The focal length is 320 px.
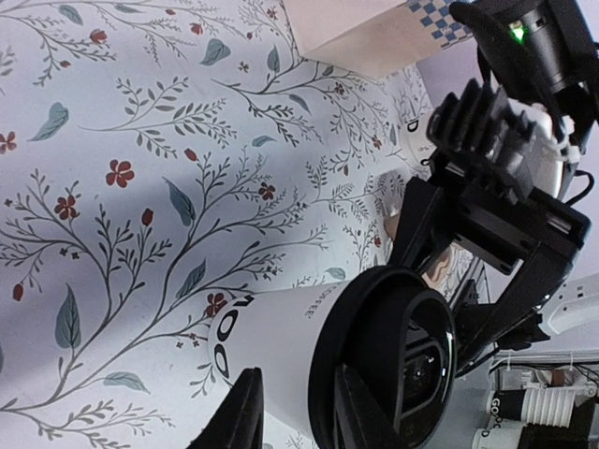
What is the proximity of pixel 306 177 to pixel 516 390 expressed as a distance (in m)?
0.739

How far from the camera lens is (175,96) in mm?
186

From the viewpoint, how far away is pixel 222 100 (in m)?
0.212

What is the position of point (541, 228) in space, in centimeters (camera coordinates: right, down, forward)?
(11.7, 0.4, 12.1)

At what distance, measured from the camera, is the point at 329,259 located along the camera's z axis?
0.264 meters

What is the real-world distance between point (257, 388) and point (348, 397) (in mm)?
27

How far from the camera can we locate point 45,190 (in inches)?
4.98

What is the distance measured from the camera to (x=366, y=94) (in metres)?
0.355

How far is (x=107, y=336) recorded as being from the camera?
13.8 cm

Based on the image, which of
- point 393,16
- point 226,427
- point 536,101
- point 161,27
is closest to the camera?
point 226,427

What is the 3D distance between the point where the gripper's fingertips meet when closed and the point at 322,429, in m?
0.020

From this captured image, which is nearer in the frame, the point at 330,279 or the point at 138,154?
the point at 138,154

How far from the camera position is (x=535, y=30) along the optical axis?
0.115 meters

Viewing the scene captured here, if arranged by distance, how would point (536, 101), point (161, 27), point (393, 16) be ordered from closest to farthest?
point (536, 101)
point (161, 27)
point (393, 16)

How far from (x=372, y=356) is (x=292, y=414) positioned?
39 mm

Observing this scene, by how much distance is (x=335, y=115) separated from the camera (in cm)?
30.3

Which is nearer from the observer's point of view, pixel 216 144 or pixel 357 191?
pixel 216 144

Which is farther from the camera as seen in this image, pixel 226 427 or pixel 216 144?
pixel 216 144

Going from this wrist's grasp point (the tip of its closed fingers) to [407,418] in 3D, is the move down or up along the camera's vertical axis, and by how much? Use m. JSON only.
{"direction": "down", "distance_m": 0.025}

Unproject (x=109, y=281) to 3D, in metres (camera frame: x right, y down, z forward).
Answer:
(-0.098, 0.032, 0.145)

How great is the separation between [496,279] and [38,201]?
76.5 centimetres

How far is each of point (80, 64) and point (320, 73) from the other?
8.85 inches

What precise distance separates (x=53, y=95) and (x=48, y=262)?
9.0cm

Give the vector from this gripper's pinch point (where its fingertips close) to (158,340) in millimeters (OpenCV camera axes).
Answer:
(-77, 15, 63)

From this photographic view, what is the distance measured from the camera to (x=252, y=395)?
78 mm

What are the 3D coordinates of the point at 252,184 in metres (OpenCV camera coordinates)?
(-0.031, -0.025, 0.220)

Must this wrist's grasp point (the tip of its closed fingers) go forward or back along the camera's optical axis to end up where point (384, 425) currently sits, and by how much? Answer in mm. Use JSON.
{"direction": "back", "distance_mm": 33}
